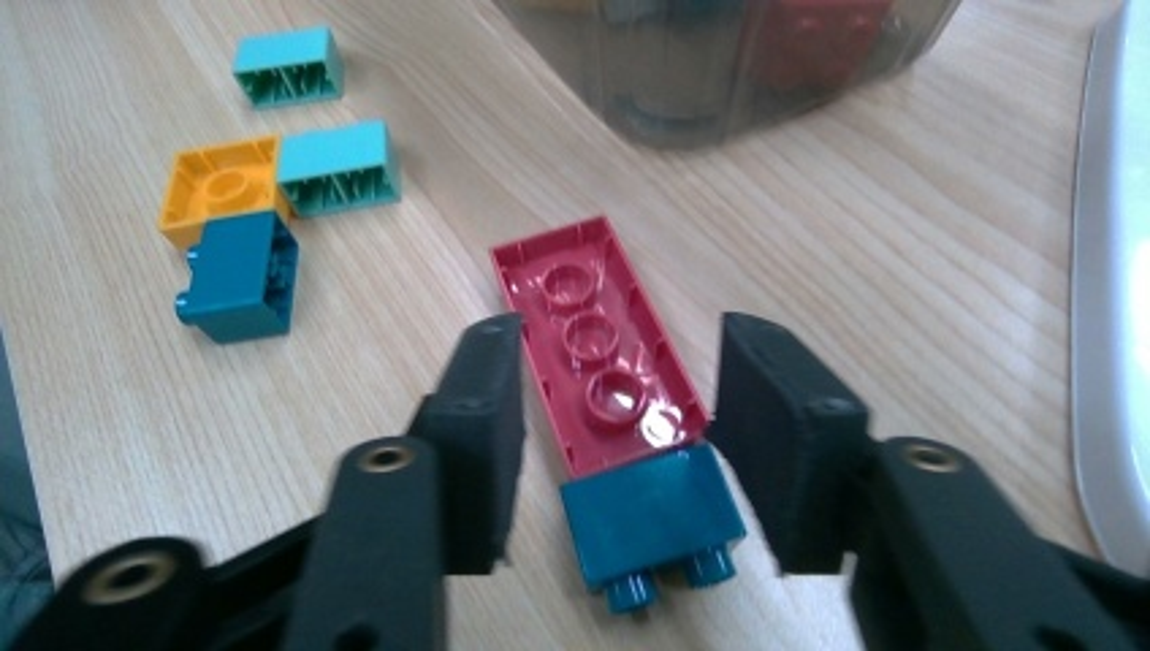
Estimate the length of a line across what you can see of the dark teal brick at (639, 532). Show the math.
Physical size ≈ 3.0 cm
Edges: (578, 552), (734, 504)
Apparent size = √((734 - 578)² + (552 - 504)²) = 163 px
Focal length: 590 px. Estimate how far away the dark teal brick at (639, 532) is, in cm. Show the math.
Depth = focal length · physical size / apparent size = 590 · 3.0 / 163 = 10.9 cm
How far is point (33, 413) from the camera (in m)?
0.146
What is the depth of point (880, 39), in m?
0.176
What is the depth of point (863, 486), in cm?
6.9
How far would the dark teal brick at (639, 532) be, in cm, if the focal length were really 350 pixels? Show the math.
Depth = focal length · physical size / apparent size = 350 · 3.0 / 163 = 6.4 cm
